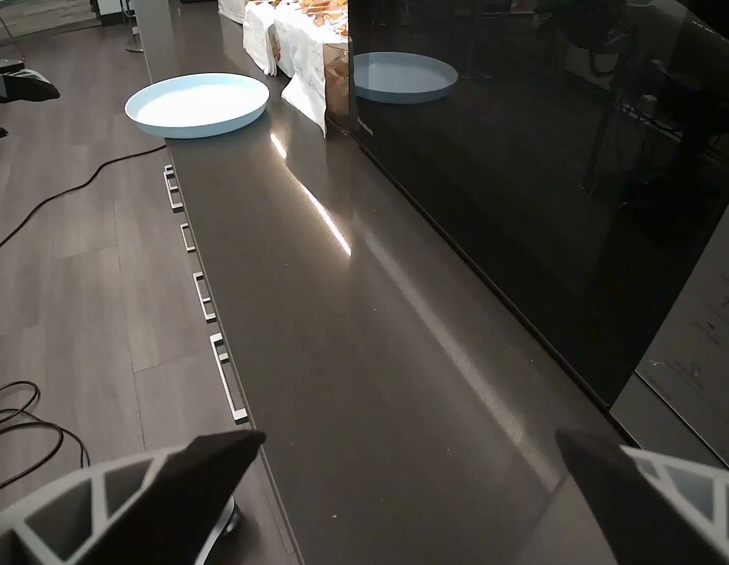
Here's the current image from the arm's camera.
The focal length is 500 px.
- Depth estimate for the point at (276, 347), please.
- 35.4 cm
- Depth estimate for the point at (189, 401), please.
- 132.7 cm
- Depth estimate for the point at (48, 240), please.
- 186.6 cm
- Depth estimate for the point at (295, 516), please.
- 26.1 cm
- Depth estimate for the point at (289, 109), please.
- 67.0 cm
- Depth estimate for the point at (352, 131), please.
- 56.7 cm
